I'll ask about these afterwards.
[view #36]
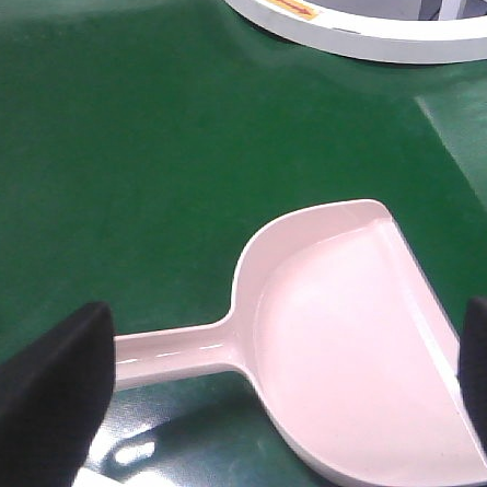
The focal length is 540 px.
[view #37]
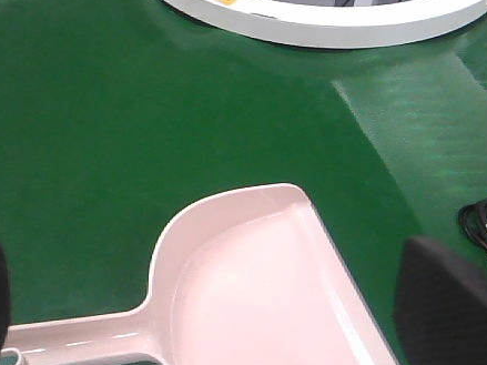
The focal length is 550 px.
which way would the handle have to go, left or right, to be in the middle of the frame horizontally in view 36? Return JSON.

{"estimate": "right"}

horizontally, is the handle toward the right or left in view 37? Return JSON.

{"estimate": "left"}

